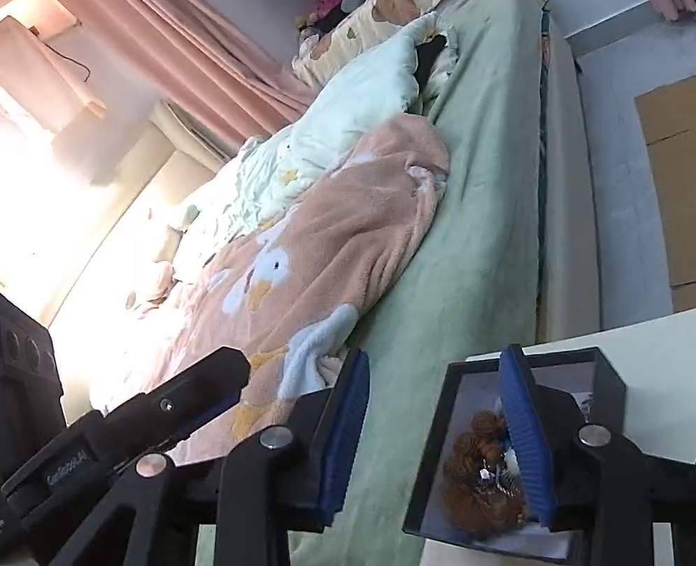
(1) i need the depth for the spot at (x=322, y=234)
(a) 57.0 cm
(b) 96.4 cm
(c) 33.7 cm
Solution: (a) 57.0 cm
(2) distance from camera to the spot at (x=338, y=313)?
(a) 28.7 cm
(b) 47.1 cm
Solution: (b) 47.1 cm
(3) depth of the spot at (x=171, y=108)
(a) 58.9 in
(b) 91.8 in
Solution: (b) 91.8 in
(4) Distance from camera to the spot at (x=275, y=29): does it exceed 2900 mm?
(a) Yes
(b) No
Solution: (b) No
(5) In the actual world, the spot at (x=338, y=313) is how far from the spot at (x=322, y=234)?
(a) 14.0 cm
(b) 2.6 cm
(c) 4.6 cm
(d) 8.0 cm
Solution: (a) 14.0 cm
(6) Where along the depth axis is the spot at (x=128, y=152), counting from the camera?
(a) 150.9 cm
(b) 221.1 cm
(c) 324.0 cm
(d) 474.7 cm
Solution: (b) 221.1 cm
